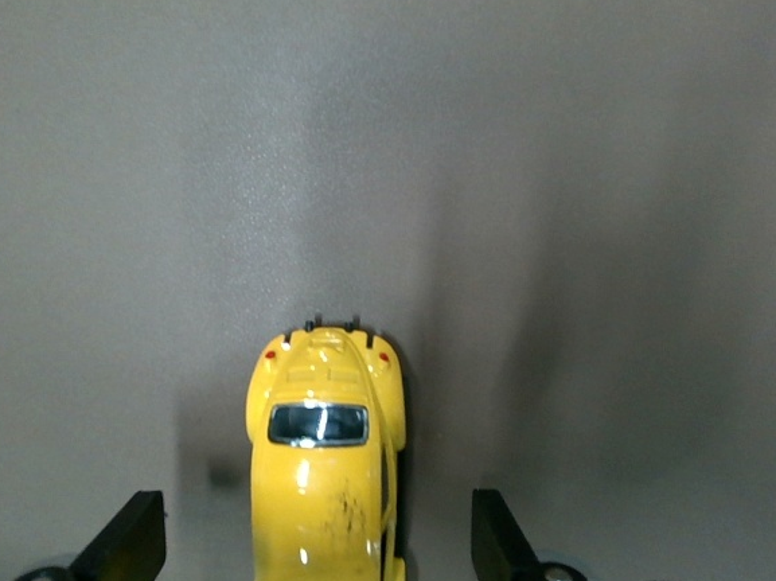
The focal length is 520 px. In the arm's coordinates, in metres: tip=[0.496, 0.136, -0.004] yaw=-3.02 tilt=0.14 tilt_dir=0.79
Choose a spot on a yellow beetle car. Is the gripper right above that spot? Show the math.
Yellow beetle car: at (326, 401)
Where the gripper would land: (319, 500)
Offset right in the image ≈ 0.007 m
Offset up in the image ≈ 0.041 m
Image right, in the arm's axes = (cos(yaw), sin(yaw)) = (cos(-3.02), sin(-3.02)) = (-0.993, -0.121)
Image up, in the arm's axes = (-sin(yaw), cos(yaw)) = (0.121, -0.993)
Move = offset right × image right + offset up × image up = 0.007 × (-0.993, -0.121) + 0.041 × (0.121, -0.993) = (-0.002, -0.042) m
Goal = tip + move = (0.496, 0.136) + (-0.002, -0.042) = (0.494, 0.094) m
Distance to move = √((-0.002)² + (-0.042)²) = 0.042 m
Lined up (within 0.02 m)? 0.042 ≥ 0.02, so no
